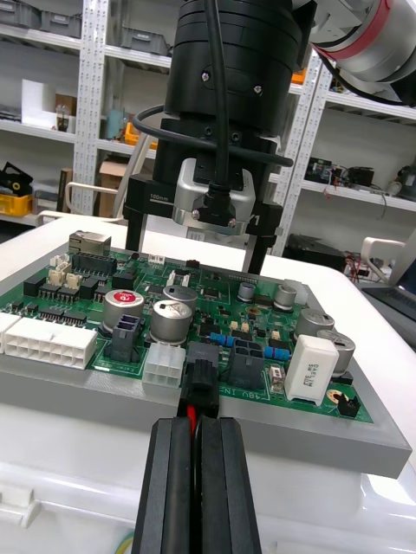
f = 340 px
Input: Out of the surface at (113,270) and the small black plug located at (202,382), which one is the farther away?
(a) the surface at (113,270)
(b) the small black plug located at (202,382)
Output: a
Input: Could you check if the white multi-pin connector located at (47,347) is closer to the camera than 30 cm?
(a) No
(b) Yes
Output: b
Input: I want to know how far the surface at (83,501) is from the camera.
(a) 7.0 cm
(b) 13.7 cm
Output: b
